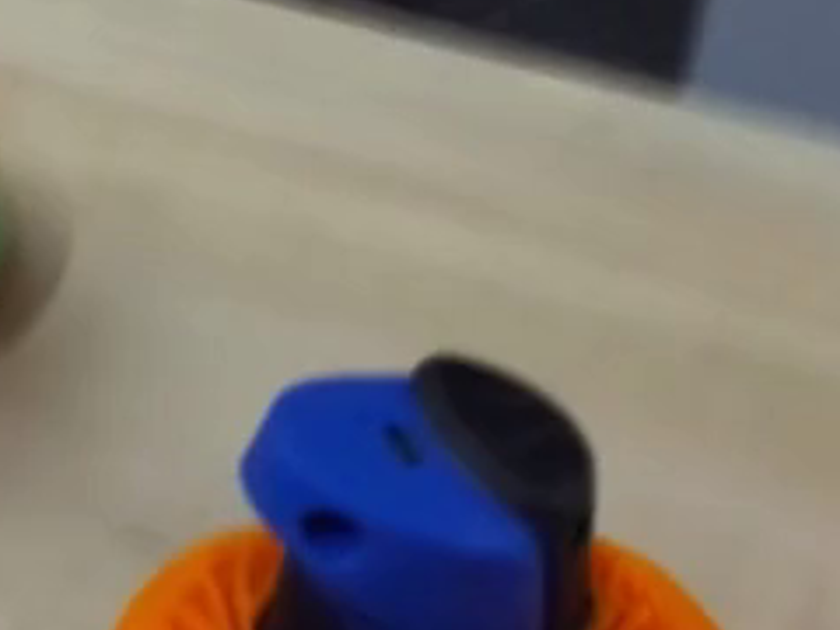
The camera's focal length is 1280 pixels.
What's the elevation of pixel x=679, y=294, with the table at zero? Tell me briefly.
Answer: Its height is 0.0cm.
